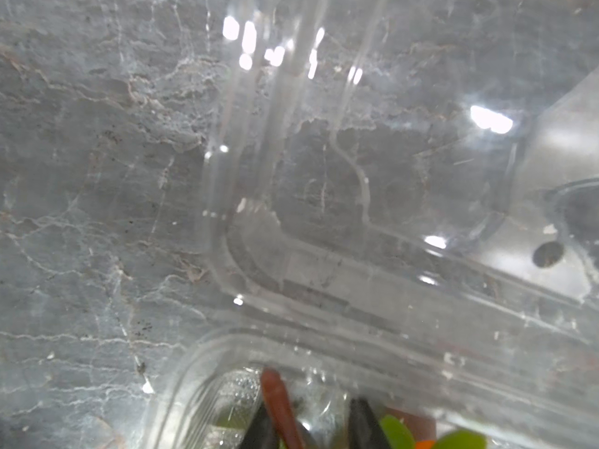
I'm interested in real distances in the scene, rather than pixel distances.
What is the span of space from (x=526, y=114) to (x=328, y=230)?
0.330 ft

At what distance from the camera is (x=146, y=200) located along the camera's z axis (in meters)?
0.122

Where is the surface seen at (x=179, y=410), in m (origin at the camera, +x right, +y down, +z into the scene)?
(-0.047, 0.069, 0.124)

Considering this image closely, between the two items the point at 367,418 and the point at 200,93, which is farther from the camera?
the point at 200,93

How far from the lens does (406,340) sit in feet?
0.427

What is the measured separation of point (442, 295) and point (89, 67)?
16.1cm

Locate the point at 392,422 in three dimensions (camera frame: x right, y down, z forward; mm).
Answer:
(39, 77, 124)

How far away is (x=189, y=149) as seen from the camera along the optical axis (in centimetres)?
12.3

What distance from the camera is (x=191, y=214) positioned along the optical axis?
0.123 m

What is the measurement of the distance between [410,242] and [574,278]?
0.082 meters

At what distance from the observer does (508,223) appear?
0.434ft

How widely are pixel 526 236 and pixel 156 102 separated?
16.3 cm

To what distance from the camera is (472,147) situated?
13.1cm

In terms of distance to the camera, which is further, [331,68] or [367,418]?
[331,68]

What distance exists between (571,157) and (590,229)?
0.033 m

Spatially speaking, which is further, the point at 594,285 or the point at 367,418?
the point at 594,285

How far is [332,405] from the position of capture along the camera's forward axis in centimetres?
12.8

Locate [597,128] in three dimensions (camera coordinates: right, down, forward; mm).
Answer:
(136, -41, 135)

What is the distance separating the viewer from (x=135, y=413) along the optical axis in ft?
0.404

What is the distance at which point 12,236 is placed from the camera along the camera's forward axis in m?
0.119
